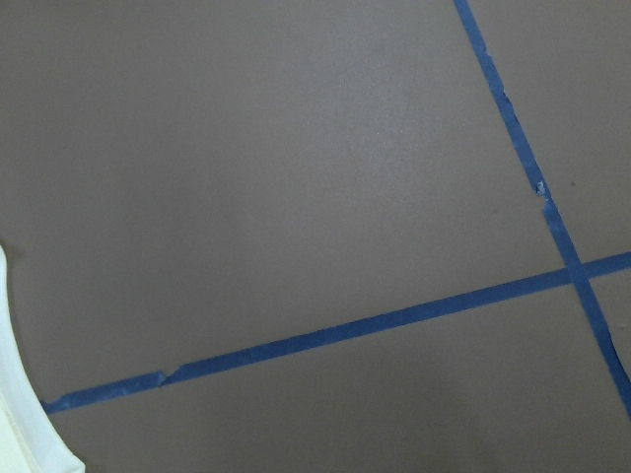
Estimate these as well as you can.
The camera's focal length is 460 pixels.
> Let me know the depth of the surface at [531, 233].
29.6 centimetres.
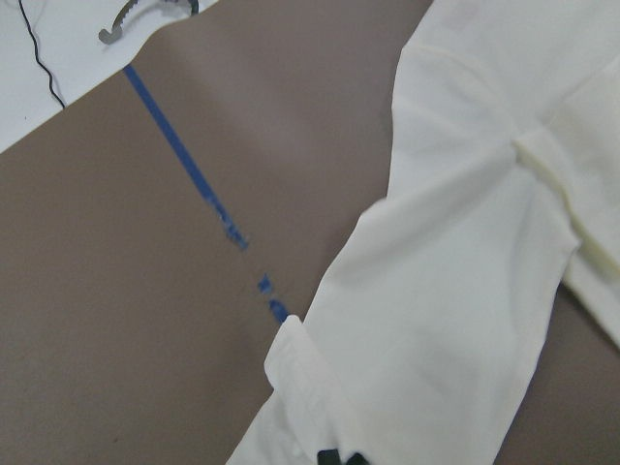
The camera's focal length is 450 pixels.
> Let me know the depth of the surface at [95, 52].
65.1 centimetres.
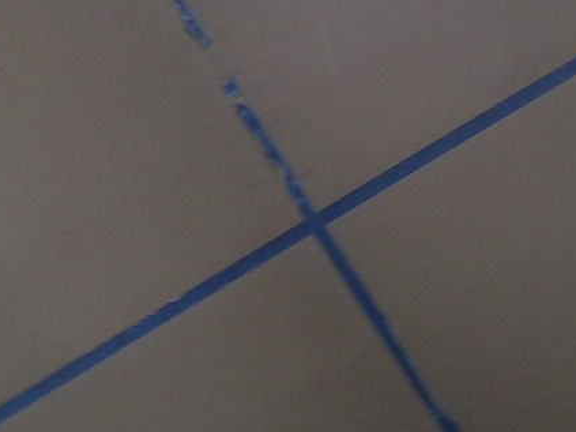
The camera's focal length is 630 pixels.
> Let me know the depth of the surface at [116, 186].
42.8 centimetres.
